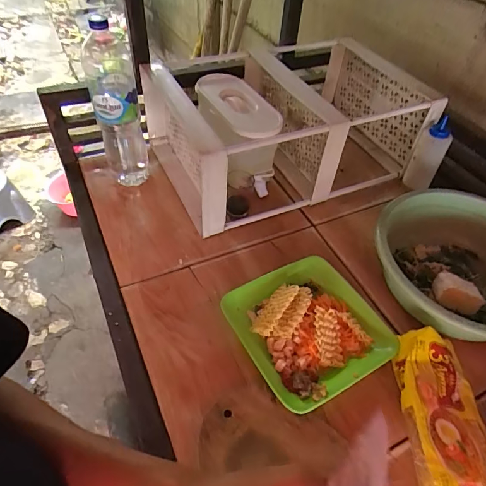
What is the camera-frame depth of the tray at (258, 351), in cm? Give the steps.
Edge pixels: (268, 272), (345, 391)
True span across the view ~ 22.7 cm
Span in pixels = sqrt((345 - 268)**2 + (391 - 272)**2) = 142 px
Focal length ~ 380 px
Depth = focal length * true span / span in pixels = 380 * 22.7 / 142 = 60.7 cm
